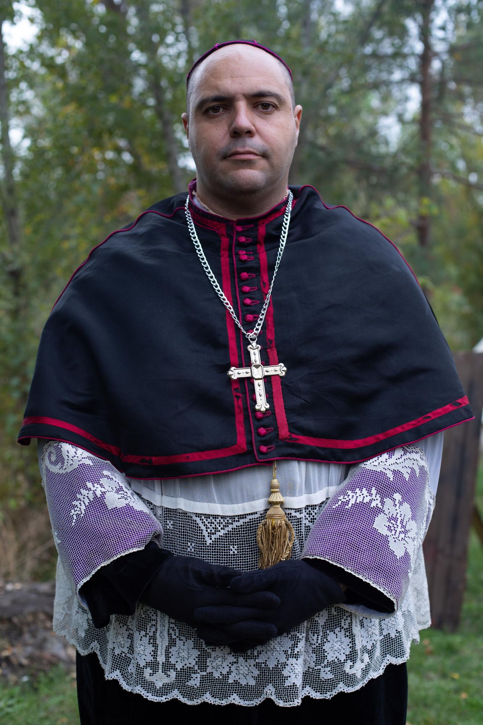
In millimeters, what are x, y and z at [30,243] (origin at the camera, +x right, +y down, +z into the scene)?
(-1688, -948, 5027)

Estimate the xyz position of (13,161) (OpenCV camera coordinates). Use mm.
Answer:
(-1704, -1502, 4711)

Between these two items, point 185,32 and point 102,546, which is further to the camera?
point 185,32

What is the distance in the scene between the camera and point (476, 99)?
8383mm

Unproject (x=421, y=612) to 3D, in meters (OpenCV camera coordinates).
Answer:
(0.56, 0.77, 1.95)

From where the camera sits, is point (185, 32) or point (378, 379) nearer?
point (378, 379)

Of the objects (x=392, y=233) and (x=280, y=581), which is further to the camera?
(x=392, y=233)

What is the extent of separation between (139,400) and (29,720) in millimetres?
2286

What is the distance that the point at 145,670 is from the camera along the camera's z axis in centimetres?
164

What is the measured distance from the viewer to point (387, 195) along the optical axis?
806 centimetres

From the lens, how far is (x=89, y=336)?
1821 millimetres

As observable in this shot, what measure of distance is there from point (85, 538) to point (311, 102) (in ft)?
14.8

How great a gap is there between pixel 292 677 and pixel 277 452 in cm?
57

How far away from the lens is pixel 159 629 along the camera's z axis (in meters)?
1.67

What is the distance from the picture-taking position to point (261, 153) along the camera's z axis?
1.83m

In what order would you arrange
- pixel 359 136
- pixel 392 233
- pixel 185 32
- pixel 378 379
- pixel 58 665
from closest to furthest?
1. pixel 378 379
2. pixel 58 665
3. pixel 185 32
4. pixel 392 233
5. pixel 359 136

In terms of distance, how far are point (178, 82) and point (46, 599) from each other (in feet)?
11.9

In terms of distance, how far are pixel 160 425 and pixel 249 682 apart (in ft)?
2.31

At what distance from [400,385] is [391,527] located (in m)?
0.40

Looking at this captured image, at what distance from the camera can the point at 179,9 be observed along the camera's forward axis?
5051 mm

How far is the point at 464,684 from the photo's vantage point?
11.8 ft

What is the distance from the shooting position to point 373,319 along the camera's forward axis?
1839 millimetres

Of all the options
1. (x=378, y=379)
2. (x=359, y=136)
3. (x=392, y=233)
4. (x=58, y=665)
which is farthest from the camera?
(x=359, y=136)
